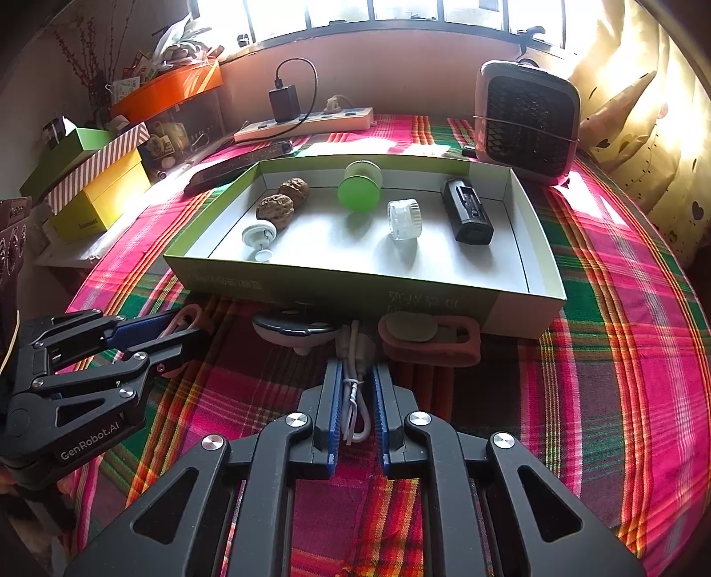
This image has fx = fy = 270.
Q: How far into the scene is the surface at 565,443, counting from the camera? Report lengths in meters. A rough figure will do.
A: 0.09
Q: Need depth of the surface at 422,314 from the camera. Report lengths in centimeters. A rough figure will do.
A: 13
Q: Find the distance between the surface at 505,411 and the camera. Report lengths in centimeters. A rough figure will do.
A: 11
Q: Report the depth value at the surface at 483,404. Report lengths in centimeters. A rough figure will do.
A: 11
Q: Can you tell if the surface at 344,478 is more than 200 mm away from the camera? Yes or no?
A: no
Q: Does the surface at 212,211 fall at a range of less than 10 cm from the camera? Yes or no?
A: no
